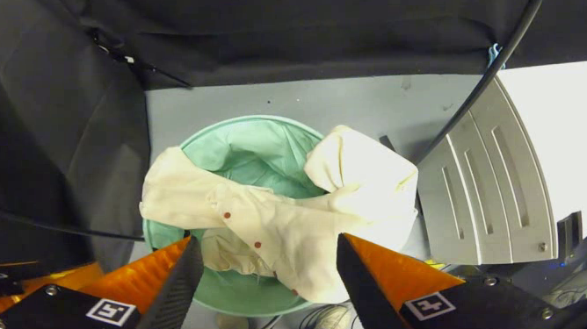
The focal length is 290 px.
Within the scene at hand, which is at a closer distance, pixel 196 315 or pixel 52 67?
pixel 52 67

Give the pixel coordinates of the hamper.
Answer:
(235,294)

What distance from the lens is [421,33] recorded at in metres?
0.787

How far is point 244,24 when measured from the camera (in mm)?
738

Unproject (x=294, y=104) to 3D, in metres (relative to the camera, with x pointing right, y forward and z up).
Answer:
(0.007, 1.066, 0.261)

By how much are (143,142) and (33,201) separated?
2.019 feet

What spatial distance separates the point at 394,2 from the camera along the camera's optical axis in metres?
0.663

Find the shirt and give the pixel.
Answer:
[283, 225]

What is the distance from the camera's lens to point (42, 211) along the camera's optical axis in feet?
1.803

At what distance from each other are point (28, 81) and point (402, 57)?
1.249 metres

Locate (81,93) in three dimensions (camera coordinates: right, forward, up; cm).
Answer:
(-71.1, 71.9, 24.1)

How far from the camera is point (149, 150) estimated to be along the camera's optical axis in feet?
3.667

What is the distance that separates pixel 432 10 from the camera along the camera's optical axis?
68.2 cm

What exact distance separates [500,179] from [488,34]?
2.358 ft

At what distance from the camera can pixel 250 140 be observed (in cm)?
59.0

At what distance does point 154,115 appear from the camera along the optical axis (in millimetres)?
1101

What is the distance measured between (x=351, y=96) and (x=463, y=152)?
565 millimetres

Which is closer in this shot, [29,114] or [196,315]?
[29,114]

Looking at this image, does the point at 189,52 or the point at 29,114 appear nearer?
the point at 29,114
